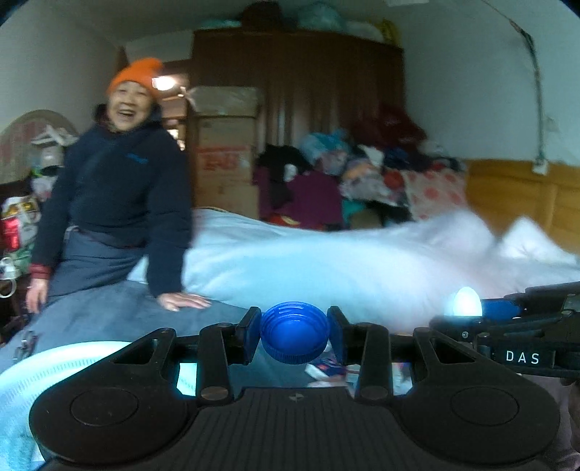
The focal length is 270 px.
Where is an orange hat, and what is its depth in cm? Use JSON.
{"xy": [135, 74], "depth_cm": 60.7}
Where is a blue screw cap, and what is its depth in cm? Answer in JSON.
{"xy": [294, 326], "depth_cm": 12.9}
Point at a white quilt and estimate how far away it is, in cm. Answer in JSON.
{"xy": [326, 261], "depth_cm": 66.5}
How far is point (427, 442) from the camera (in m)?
0.04
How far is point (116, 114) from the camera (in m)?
0.63
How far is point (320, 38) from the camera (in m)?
1.94
